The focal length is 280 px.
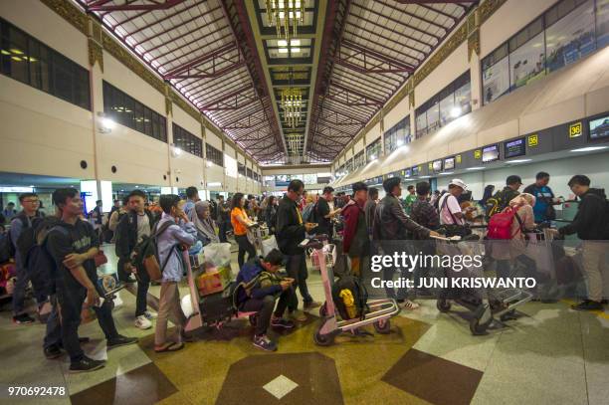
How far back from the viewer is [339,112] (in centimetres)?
2303

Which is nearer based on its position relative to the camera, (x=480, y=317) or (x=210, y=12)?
(x=480, y=317)

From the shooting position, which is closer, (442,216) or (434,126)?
(442,216)

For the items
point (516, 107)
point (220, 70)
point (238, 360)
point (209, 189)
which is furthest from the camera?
point (209, 189)

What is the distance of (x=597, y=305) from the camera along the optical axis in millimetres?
3361

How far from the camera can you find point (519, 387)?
6.97 feet

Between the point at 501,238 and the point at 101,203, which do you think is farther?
the point at 101,203

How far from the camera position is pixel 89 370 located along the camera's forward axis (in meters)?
2.55

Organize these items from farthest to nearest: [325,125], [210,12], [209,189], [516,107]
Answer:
[325,125]
[209,189]
[210,12]
[516,107]

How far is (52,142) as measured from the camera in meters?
7.42

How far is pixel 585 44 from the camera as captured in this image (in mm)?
5742

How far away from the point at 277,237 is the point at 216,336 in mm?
1325

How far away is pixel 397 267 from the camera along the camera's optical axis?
3.96m

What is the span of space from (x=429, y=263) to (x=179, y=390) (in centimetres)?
321

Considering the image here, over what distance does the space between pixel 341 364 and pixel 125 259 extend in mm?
2852

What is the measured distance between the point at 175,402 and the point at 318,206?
3614mm

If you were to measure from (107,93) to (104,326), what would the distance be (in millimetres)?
9772

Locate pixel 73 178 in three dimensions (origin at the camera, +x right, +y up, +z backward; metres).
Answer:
(-6.80, 0.70, -8.16)

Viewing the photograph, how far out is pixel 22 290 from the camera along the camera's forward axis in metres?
3.63

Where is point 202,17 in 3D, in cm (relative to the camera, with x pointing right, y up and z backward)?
(-396, 719, -1078)

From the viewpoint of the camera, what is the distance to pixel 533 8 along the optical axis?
22.5 ft

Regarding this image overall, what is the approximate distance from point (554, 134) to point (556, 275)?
3.10 metres

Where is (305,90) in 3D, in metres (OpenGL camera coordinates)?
(0.09, 6.87, -16.95)
